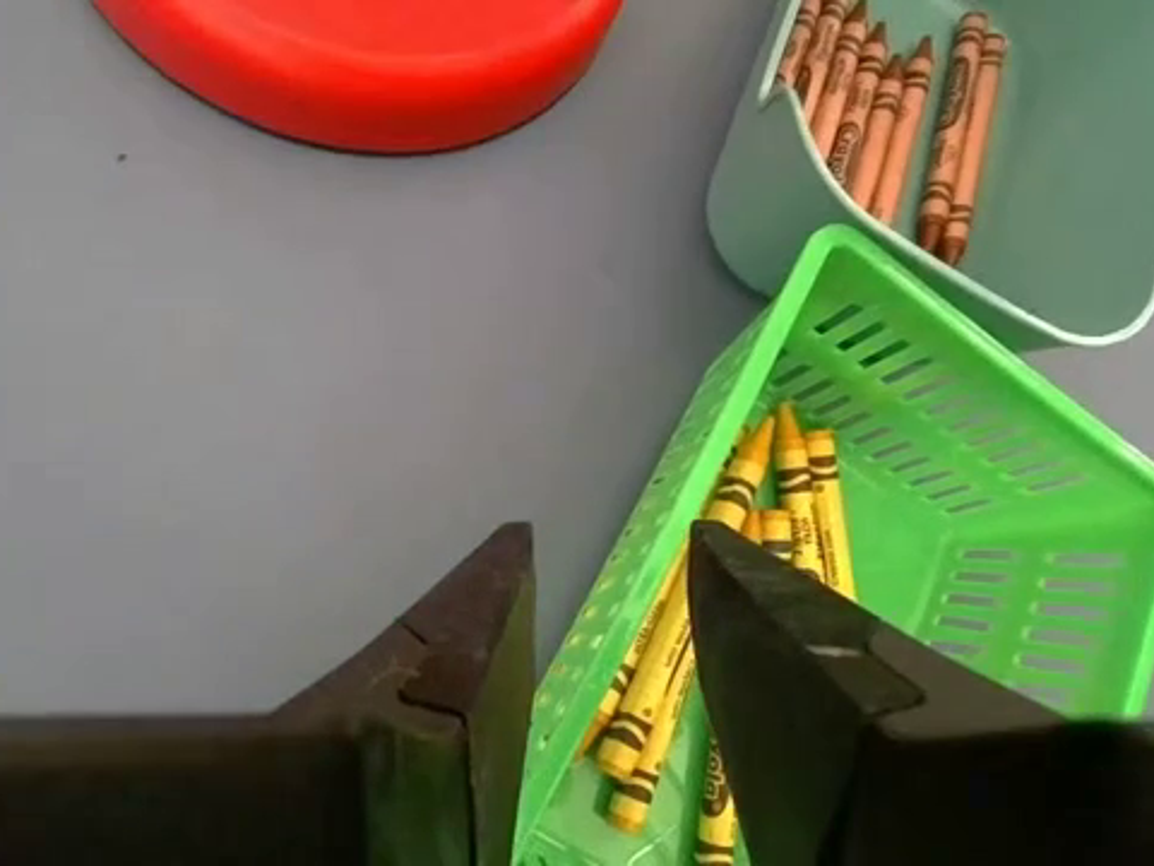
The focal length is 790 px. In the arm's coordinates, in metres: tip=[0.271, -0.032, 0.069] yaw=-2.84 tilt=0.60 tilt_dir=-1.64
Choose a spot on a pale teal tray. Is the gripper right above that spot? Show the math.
Pale teal tray: pixel (1123, 265)
Going straight down, the gripper lands at: (508, 577)
Gap right in the image: about 0.143 m
Gap up in the image: about 0.075 m
Image right, in the arm's axes = (cos(yaw), sin(yaw)) = (cos(-2.84), sin(-2.84)) = (-0.955, -0.297)
Image up, in the arm's axes = (-sin(yaw), cos(yaw)) = (0.297, -0.955)
Move = gap right * image right + gap up * image up = 0.143 * (-0.955, -0.297) + 0.075 * (0.297, -0.955) = (-0.114, -0.114) m
Target = tip + move = (0.271, -0.032) + (-0.114, -0.114) = (0.157, -0.146) m
Distance to move = sqrt((-0.114)^2 + (-0.114)^2) = 0.161 m
Lined up (within 0.02 m)? 0.161 >= 0.02, so no
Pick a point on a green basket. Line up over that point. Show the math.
Green basket: pixel (1027, 520)
Going straight down, the gripper lands at: (508, 577)
Gap right in the image: about 0.134 m
Gap up in the image: about 0.016 m
Image right, in the arm's axes = (cos(yaw), sin(yaw)) = (cos(-2.84), sin(-2.84)) = (-0.955, -0.297)
Image up, in the arm's axes = (-sin(yaw), cos(yaw)) = (0.297, -0.955)
Move = gap right * image right + gap up * image up = 0.134 * (-0.955, -0.297) + 0.016 * (0.297, -0.955) = (-0.123, -0.055) m
Target = tip + move = (0.271, -0.032) + (-0.123, -0.055) = (0.148, -0.087) m
Distance to move = sqrt((-0.123)^2 + (-0.055)^2) = 0.135 m
Lined up to begin with (within 0.02 m)? 0.135 >= 0.02, so no
